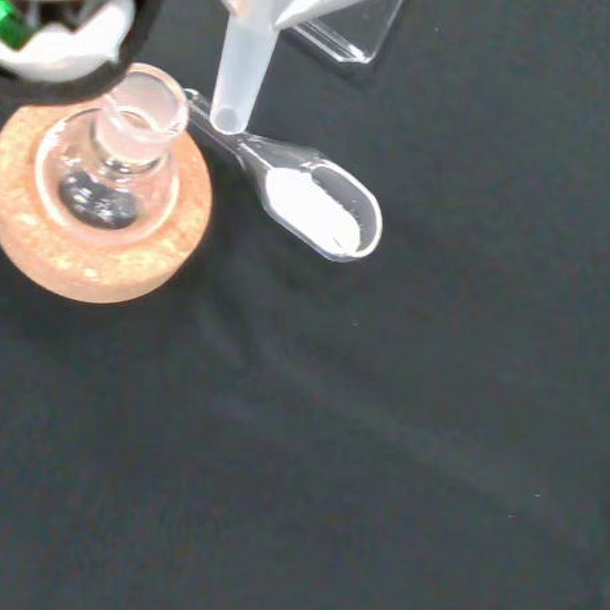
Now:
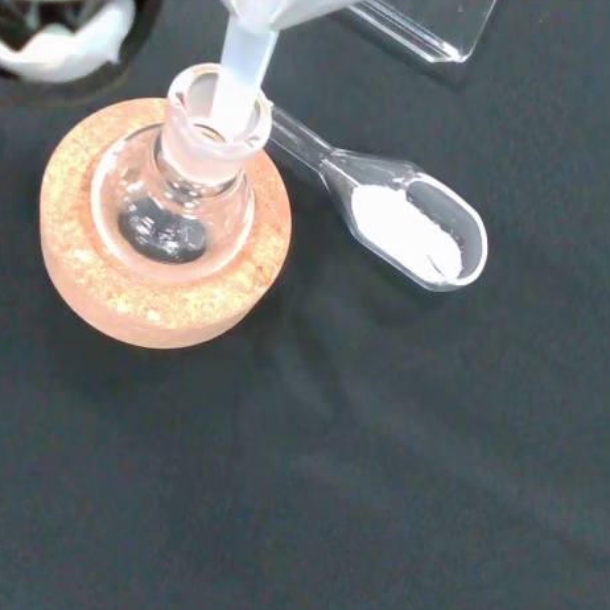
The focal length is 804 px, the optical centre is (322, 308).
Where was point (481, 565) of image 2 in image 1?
[366, 490]
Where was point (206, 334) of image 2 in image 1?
[136, 291]
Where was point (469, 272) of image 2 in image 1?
[365, 246]
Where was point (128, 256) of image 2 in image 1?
[67, 221]
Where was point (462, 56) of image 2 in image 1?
[366, 57]
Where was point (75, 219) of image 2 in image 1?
[22, 188]
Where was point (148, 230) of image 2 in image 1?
[86, 199]
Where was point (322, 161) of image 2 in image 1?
[240, 146]
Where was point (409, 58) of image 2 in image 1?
[322, 58]
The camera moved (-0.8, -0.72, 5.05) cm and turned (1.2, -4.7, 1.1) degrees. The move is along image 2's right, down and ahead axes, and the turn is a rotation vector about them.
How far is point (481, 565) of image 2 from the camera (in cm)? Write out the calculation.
Match in image 1: (366, 490)
Lens distortion: small
Without the rotation = (366, 490) rotated by (-1.2, 4.7, -1.1) degrees = (437, 508)
Shift in y = 508 − 565 = -57 px
Pixels from centre = 508 − 308 = 200 px
Depth = (focal length × move down − pixels from centre × move ahead) / shift = (804 × (-0.72) − 200 × 5.05) / (-57) = (-578.88 − 1010) / (-57) = -1588.88 / (-57) = 27.9 cm
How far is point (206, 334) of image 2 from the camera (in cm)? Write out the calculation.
Match in image 1: (136, 291)
Lens distortion: small
Without the rotation = (136, 291) rotated by (-1.2, 4.7, -1.1) degrees = (204, 311)
Shift in y = 311 − 334 = -23 px
Pixels from centre = 311 − 308 = 3 px
Depth = (focal length × move down − pixels from centre × move ahead) / shift = (804 × (-0.72) − 3 × 5.05) / (-23) = (-578.88 − 15.15) / (-23) = -594.03 / (-23) = 25.8 cm
